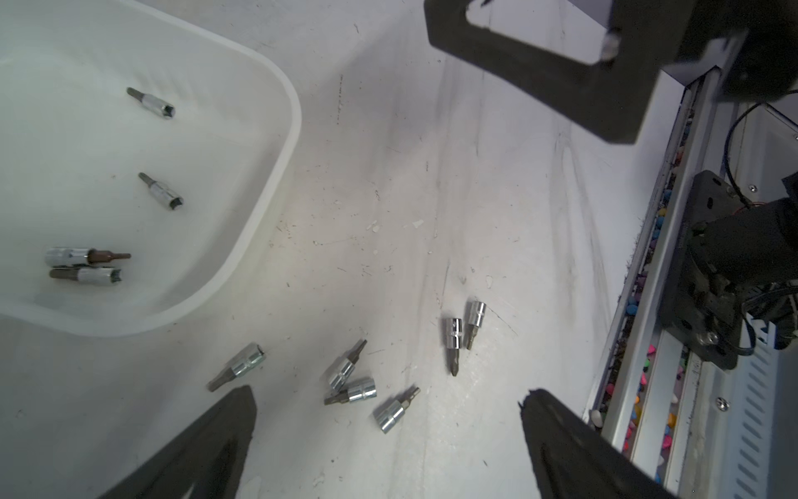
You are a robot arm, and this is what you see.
Prompt: How far is the plain white plastic storage box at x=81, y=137 in front of your fingers, counting only the gripper's forward direction? No need to be exact.
Response: 15 cm.

Prompt: the move, not forward, that aims the claw at the plain white plastic storage box? No need to be exact.
Response: 22 cm left; 6 cm up.

